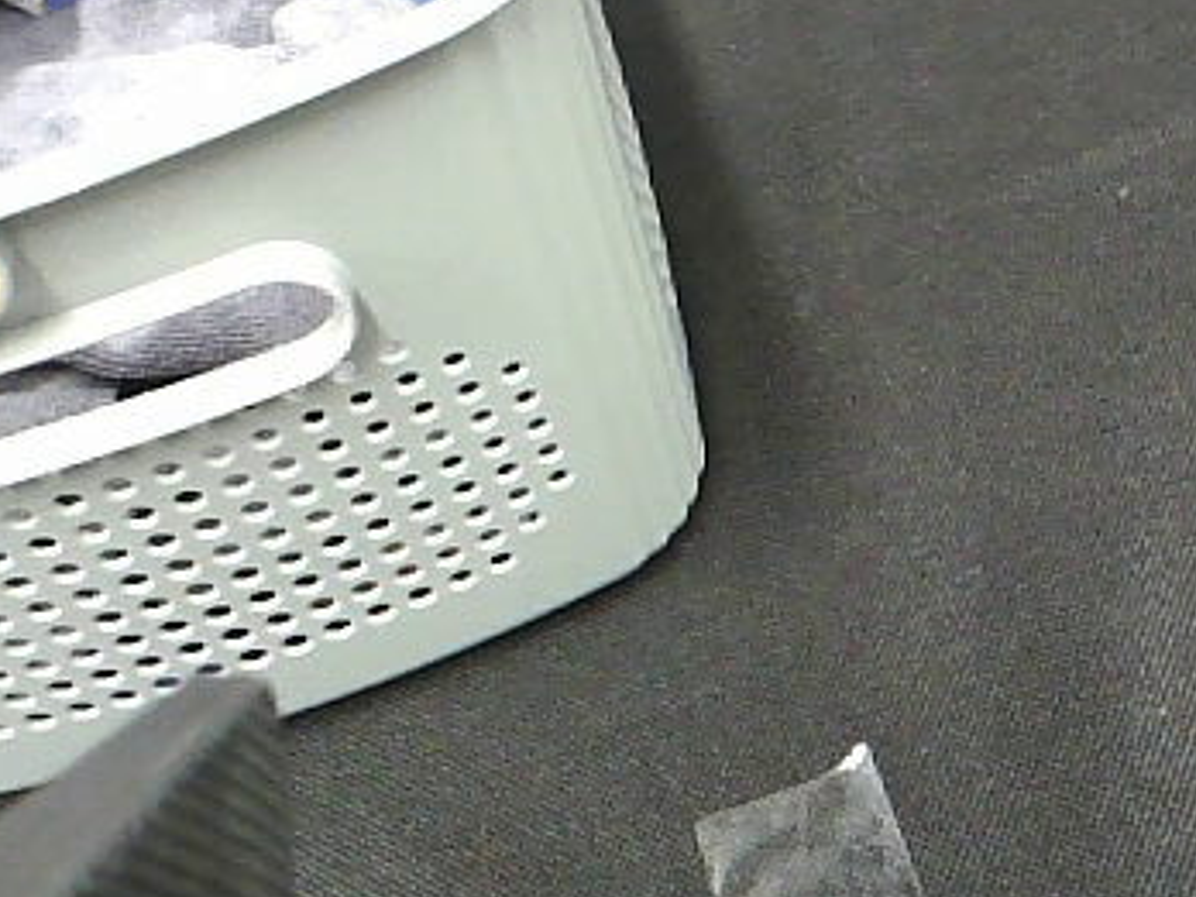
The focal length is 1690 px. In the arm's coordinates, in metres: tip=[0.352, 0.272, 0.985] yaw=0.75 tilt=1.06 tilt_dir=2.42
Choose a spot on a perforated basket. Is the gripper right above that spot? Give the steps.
Perforated basket: at (551, 283)
Where the gripper would land: below the image
Error right in the image ≈ -0.070 m
Error up in the image ≈ 0.186 m
Image right, in the arm's axes = (cos(yaw), sin(yaw)) = (cos(0.75), sin(0.75)) = (0.732, 0.682)
Image up, in the arm's axes = (-sin(yaw), cos(yaw)) = (-0.682, 0.732)
Move = error right × image right + error up × image up = -0.070 × (0.732, 0.682) + 0.186 × (-0.682, 0.732) = (-0.178, 0.088) m
Target = tip + move = (0.352, 0.272) + (-0.178, 0.088) = (0.174, 0.360) m
Distance to move = √((-0.178)² + 0.088²) = 0.199 m
Lined up (within 0.02 m)? 0.199 ≥ 0.02, so no
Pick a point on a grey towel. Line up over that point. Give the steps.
Grey towel: at (156, 42)
Where the gripper would land: below the image
Error right in the image ≈ -0.214 m
Error up in the image ≈ 0.338 m
Image right, in the arm's axes = (cos(yaw), sin(yaw)) = (cos(0.75), sin(0.75)) = (0.732, 0.682)
Image up, in the arm's axes = (-sin(yaw), cos(yaw)) = (-0.682, 0.732)
Move = error right × image right + error up × image up = -0.214 × (0.732, 0.682) + 0.338 × (-0.682, 0.732) = (-0.387, 0.101) m
Target = tip + move = (0.352, 0.272) + (-0.387, 0.101) = (-0.035, 0.373) m
Distance to move = √((-0.387)² + 0.101²) = 0.400 m
Lined up before moving (within 0.02 m)? 0.400 ≥ 0.02, so no
